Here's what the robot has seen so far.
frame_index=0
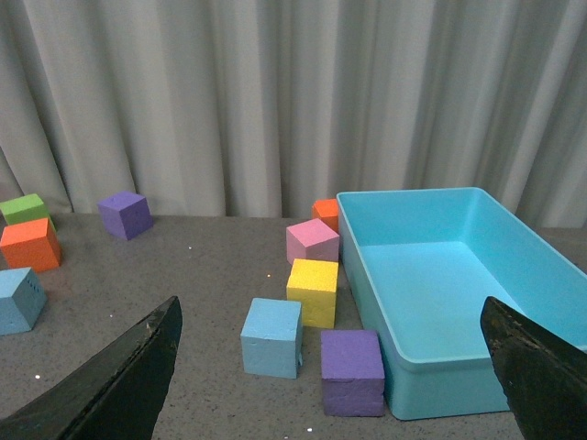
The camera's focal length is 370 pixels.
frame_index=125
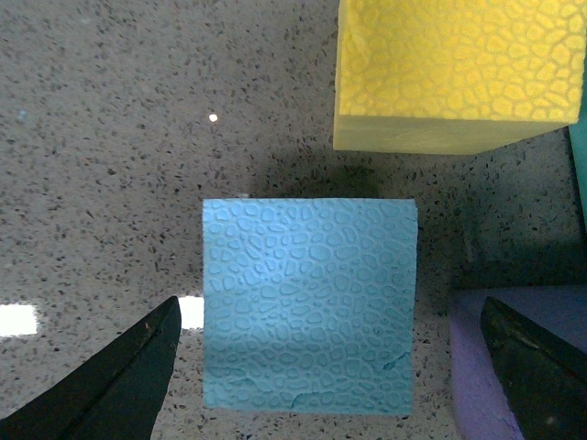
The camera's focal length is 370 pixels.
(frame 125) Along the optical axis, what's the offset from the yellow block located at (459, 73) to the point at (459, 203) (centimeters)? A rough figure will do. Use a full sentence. From the camera, the point at (459, 203) is more distant than the yellow block located at (459, 73) by 6 cm.
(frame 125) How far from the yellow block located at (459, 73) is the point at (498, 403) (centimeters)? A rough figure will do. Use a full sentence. The real-world distance between the point at (498, 403) and the yellow block located at (459, 73) is approximately 9 cm.
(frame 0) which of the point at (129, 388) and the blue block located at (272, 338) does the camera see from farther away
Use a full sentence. In terms of distance to the camera, between the point at (129, 388) and the blue block located at (272, 338) the larger belongs to the blue block located at (272, 338).
